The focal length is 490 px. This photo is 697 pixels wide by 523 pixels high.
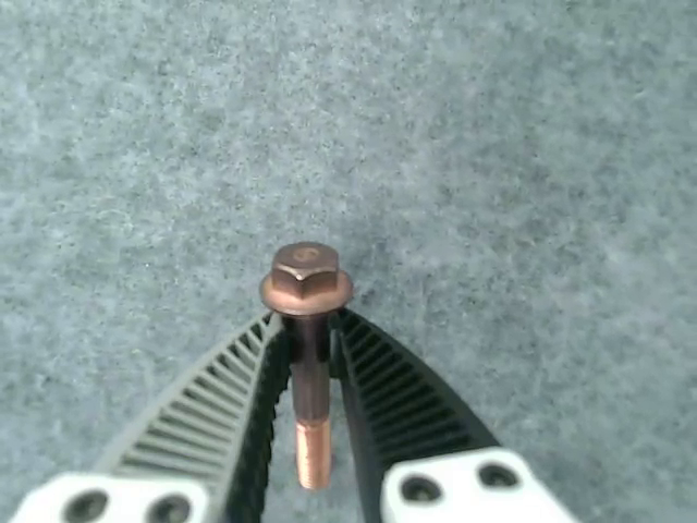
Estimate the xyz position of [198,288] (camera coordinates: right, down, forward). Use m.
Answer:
(-0.047, 0.007, 0.154)

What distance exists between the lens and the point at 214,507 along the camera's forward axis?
7.2 cm

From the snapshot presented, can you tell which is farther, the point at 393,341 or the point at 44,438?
the point at 44,438

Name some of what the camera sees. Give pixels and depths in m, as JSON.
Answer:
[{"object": "copper bolt", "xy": [309, 281], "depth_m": 0.112}]

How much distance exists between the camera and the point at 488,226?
0.16m

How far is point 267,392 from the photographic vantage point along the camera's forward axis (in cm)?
10.3

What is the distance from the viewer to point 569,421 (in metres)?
0.15

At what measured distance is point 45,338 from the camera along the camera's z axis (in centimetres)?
15.0

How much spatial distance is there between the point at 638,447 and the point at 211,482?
0.441 feet

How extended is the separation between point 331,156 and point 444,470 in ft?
0.37

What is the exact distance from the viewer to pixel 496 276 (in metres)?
0.16

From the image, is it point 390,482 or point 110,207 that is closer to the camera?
point 390,482

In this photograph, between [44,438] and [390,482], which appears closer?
[390,482]

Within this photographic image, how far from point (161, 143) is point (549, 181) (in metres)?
0.13

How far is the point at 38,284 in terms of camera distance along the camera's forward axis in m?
0.15

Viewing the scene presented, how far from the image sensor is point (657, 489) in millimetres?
149

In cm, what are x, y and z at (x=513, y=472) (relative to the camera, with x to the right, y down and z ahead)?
(2.6, 3.2, 7.6)

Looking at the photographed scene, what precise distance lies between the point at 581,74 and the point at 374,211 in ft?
0.30
